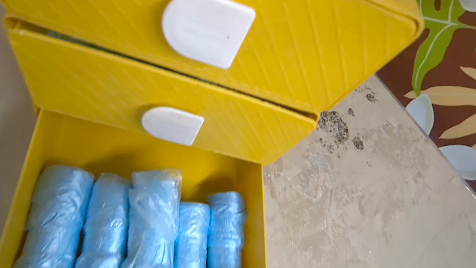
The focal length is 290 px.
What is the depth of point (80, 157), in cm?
26.9
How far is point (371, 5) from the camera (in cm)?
12.2
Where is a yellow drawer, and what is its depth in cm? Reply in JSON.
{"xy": [97, 85], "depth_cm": 17.5}
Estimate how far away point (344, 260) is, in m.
0.328
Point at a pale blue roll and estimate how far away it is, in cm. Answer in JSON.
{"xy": [105, 227], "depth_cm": 22.5}
